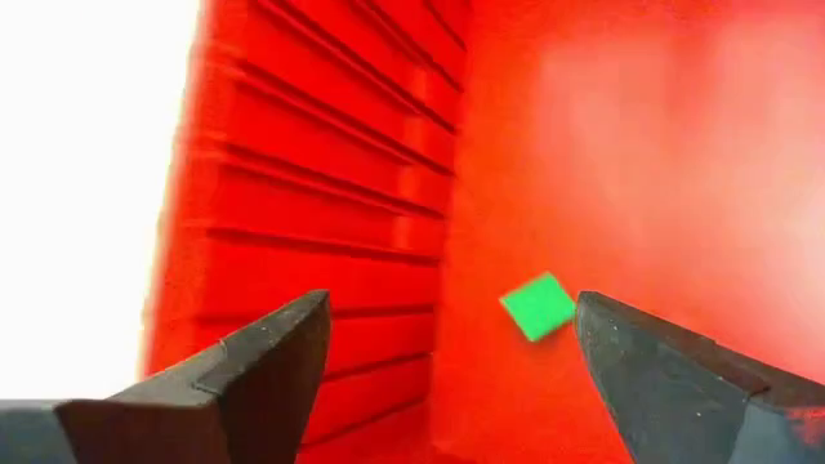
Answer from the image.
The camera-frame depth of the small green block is 260 mm.
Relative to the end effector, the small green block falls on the right.
